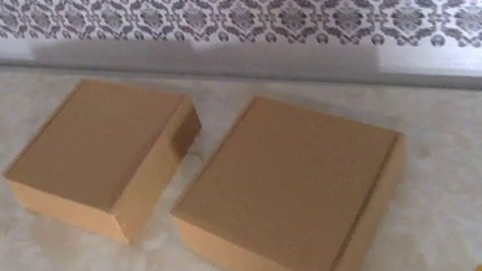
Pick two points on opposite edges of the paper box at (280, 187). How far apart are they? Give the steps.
Real size: about 15.3 cm
Edge pixels: (213, 156), (375, 231)
Apparent size = sqrt((375 - 213)^2 + (231 - 156)^2) = 179 px
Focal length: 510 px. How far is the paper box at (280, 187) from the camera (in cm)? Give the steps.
Distance from the camera = focal length * real size / apparent size = 510 * 15.3 / 179 = 43.6 cm
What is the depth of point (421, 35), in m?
0.52
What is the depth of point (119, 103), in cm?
56.6
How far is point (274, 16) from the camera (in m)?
0.57
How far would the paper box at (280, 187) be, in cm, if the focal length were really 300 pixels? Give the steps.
Distance from the camera = focal length * real size / apparent size = 300 * 15.3 / 179 = 25.6 cm
